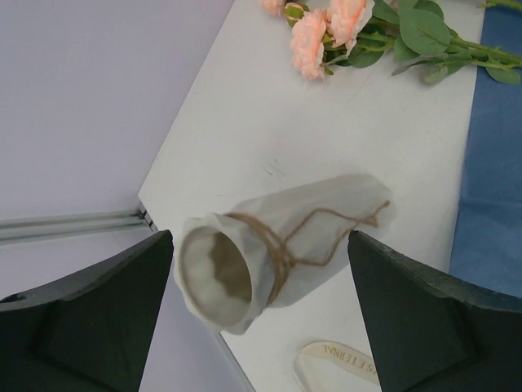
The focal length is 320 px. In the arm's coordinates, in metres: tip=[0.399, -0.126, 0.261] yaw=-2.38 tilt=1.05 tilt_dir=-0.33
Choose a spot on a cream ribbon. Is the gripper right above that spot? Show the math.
Cream ribbon: pixel (351, 359)
Where the gripper would land: (406, 214)
Offset right in the picture ≈ -0.062 m
Offset up in the picture ≈ -0.178 m
Picture right, in the arm's axes = (cos(yaw), sin(yaw)) = (cos(-2.38), sin(-2.38)) = (-0.724, -0.690)
Picture up, in the arm's axes = (-sin(yaw), cos(yaw)) = (0.690, -0.724)
Move = offset right · picture right + offset up · picture up = -0.062 · (-0.724, -0.690) + (-0.178) · (0.690, -0.724) = (-0.078, 0.172) m
New position = tip + move = (0.399, -0.126) + (-0.078, 0.172) = (0.321, 0.046) m
Length of the move = √((-0.078)² + 0.172²) = 0.189 m
Lined up (within 0.02 m)? 0.189 ≥ 0.02, so no
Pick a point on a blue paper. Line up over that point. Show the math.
Blue paper: pixel (486, 257)
Where the gripper would land: (406, 214)
Offset right in the picture ≈ 0.072 m
Offset up in the picture ≈ -0.039 m
Picture right, in the arm's axes = (cos(yaw), sin(yaw)) = (cos(-2.38), sin(-2.38)) = (-0.724, -0.690)
Picture up, in the arm's axes = (-sin(yaw), cos(yaw)) = (0.690, -0.724)
Move = offset right · picture right + offset up · picture up = 0.072 · (-0.724, -0.690) + (-0.039) · (0.690, -0.724) = (-0.079, -0.021) m
New position = tip + move = (0.399, -0.126) + (-0.079, -0.021) = (0.320, -0.147) m
Length of the move = √((-0.079)² + (-0.021)²) = 0.082 m
Lined up to begin with (within 0.02 m)? 0.082 ≥ 0.02, so no
